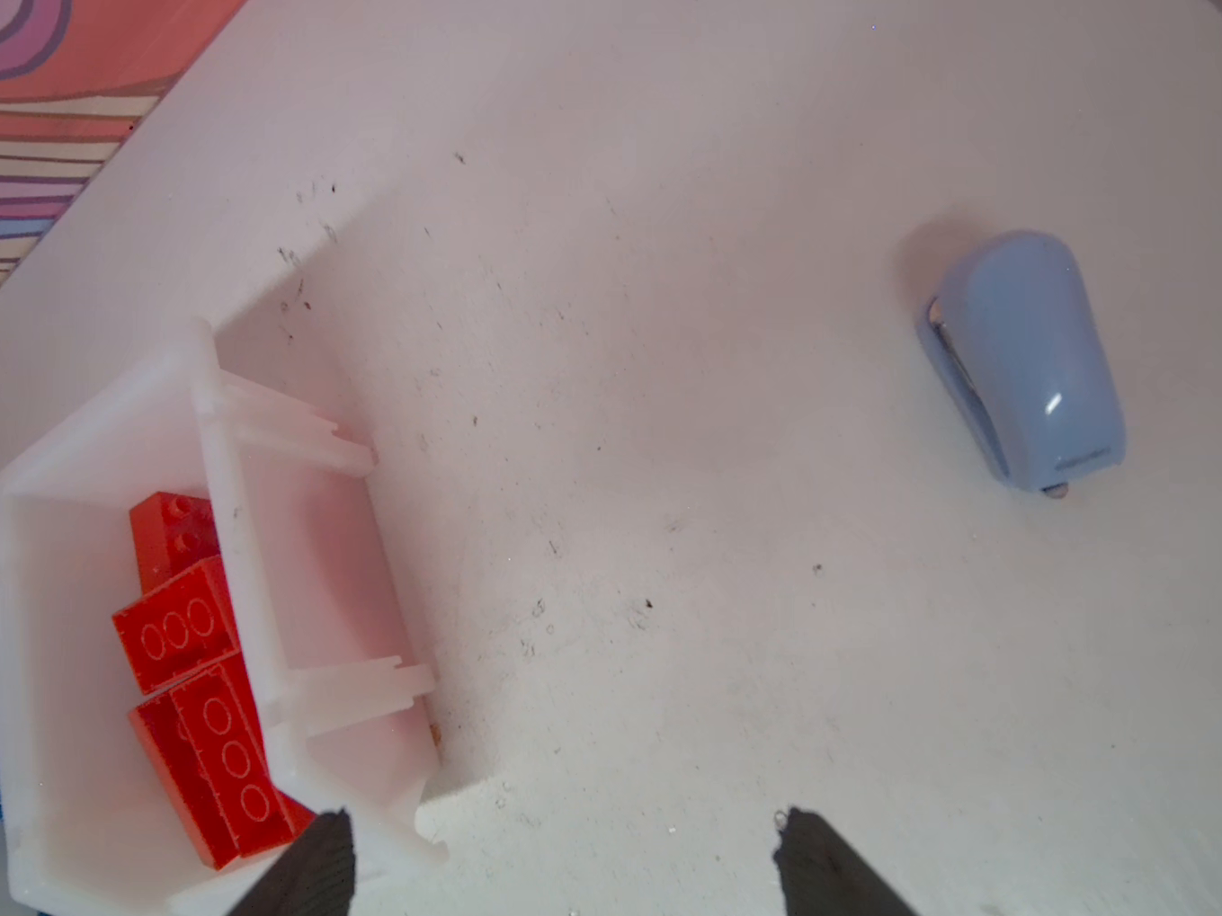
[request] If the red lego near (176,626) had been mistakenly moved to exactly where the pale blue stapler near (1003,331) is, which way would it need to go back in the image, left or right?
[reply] left
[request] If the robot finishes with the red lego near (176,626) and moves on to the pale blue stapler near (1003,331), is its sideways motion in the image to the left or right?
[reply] right
